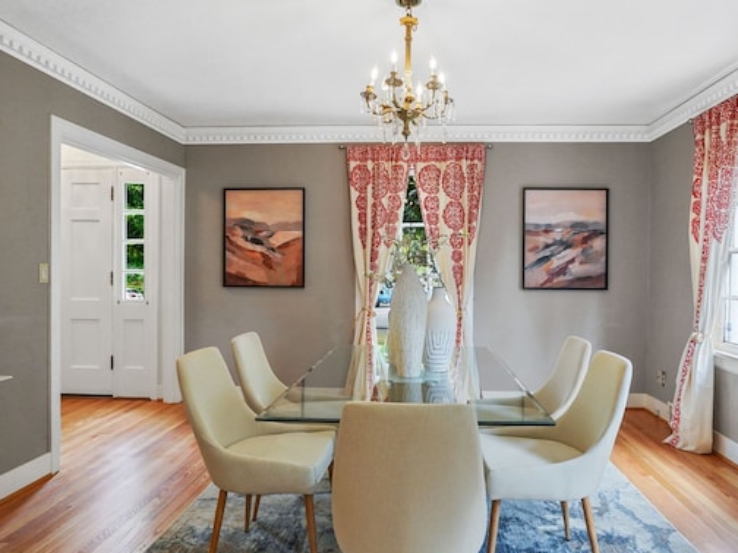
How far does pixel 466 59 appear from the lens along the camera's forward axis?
3.11 metres

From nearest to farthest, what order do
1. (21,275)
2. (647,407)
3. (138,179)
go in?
(21,275), (647,407), (138,179)

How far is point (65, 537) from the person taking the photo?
2510 mm

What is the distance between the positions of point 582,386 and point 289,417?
53.9 inches

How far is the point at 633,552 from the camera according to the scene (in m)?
2.18

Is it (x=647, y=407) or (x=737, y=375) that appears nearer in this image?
(x=737, y=375)

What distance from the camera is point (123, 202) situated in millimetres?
5170

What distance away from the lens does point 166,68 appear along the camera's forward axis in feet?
11.3

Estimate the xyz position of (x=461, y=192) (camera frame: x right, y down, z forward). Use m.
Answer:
(0.85, -0.77, 4.54)

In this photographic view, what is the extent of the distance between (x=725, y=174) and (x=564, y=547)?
2.61 m

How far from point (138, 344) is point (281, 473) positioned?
366cm

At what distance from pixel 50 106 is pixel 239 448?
250 centimetres

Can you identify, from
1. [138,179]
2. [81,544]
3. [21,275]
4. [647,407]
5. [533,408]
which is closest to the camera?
[533,408]

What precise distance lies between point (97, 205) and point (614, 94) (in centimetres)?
483

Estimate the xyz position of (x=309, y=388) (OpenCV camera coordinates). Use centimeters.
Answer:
(-27, 53, 239)

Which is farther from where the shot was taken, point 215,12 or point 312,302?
point 312,302

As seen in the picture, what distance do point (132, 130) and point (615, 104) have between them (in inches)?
150

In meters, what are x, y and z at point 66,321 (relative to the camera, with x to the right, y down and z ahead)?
(-3.00, 0.45, 5.28)

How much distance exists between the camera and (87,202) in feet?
17.2

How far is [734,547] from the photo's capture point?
2.20 m

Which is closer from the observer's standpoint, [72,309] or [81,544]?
[81,544]

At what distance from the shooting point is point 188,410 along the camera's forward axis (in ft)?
6.91

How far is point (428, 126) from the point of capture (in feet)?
14.6
